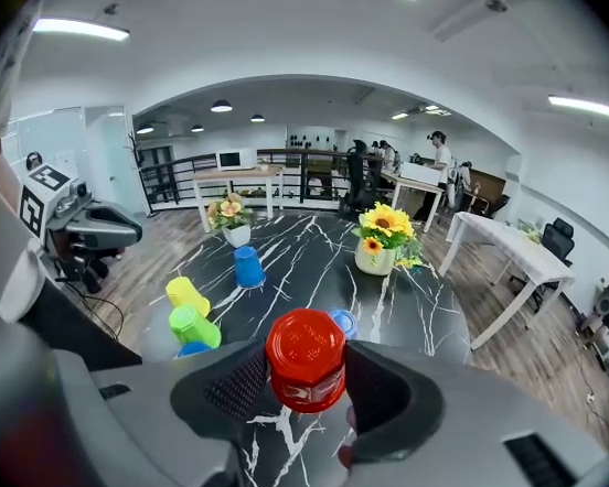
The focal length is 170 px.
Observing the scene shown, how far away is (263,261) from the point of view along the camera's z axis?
0.46m

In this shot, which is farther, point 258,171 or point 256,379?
point 258,171

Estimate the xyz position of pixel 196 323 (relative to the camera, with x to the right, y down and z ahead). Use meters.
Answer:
(-0.165, 0.119, 0.209)

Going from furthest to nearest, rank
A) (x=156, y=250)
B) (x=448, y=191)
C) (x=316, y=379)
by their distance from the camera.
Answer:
(x=448, y=191) > (x=156, y=250) > (x=316, y=379)

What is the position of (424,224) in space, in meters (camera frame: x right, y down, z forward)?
(2.312, -0.415, 2.817)

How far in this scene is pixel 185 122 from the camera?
396.9 cm

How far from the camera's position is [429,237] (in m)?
2.37

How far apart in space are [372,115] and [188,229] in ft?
19.53

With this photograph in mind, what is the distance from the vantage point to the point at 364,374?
2.94 inches

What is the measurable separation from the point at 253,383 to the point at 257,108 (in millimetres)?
5968

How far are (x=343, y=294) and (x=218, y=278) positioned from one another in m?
0.31

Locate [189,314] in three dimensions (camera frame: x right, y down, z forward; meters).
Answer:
(-0.179, 0.106, 0.211)

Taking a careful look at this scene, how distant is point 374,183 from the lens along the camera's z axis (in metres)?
2.69

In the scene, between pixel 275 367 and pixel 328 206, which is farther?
pixel 328 206

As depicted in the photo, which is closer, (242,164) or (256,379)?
(256,379)

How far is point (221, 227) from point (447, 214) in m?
5.04

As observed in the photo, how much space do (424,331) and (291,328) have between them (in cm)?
33.4

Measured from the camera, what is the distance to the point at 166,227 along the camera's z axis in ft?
7.49

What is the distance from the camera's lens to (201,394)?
0.04m

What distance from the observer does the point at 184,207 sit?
115.98 inches

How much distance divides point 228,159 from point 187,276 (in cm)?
199.1

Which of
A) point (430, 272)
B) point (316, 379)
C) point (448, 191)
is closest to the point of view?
point (316, 379)

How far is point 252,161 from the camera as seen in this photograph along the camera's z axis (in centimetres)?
200.2
